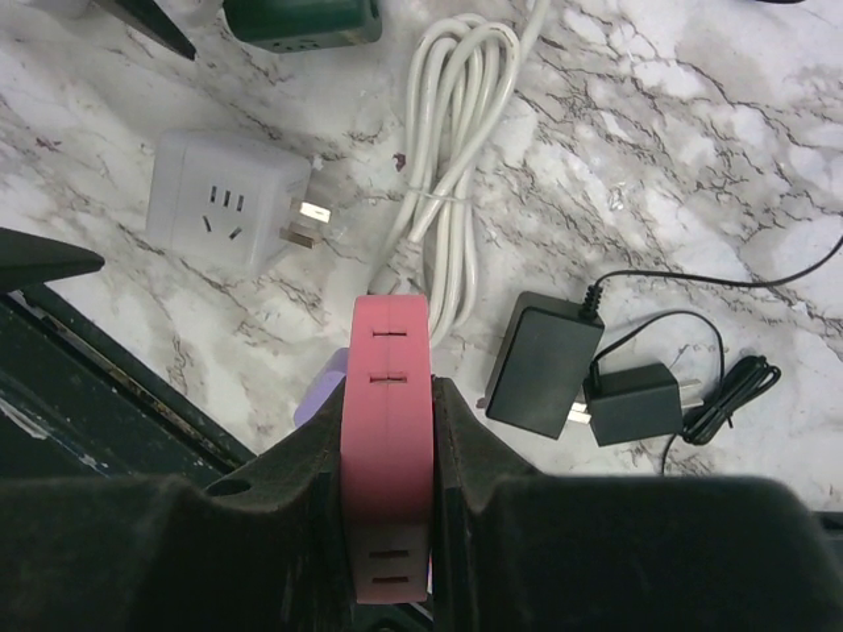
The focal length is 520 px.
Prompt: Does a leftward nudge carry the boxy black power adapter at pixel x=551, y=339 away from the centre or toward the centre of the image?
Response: toward the centre

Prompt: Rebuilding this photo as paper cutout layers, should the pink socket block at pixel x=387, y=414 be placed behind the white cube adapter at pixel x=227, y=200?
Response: no

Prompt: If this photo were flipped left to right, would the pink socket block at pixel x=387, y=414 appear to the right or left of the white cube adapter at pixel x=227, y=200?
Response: left

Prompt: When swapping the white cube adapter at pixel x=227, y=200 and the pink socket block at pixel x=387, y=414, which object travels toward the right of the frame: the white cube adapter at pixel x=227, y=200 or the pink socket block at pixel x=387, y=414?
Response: the white cube adapter

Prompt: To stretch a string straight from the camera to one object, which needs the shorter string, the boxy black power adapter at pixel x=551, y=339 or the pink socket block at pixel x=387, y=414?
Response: the pink socket block

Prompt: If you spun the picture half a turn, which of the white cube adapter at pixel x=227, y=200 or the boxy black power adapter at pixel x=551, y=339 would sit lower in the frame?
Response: the white cube adapter

